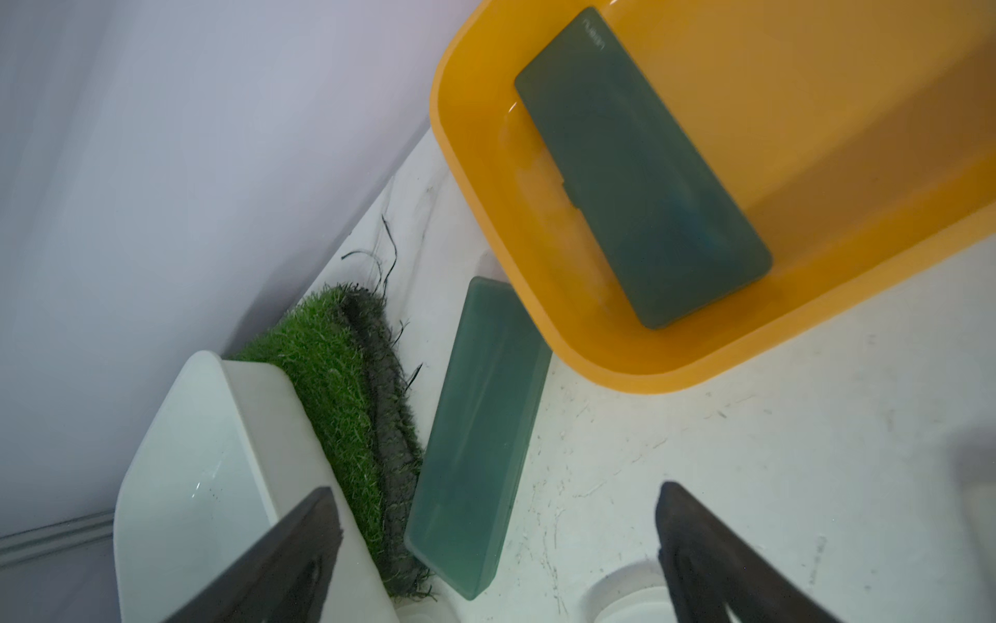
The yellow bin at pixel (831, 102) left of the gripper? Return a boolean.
False
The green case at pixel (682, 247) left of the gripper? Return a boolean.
False
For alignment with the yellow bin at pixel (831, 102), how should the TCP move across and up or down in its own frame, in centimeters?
17.7 cm to the right / 9.5 cm up.
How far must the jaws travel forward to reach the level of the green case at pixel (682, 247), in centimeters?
11.8 cm.
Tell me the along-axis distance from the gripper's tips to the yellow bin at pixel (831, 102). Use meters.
0.147 m.
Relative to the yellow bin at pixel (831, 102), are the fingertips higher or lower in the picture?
Lower.
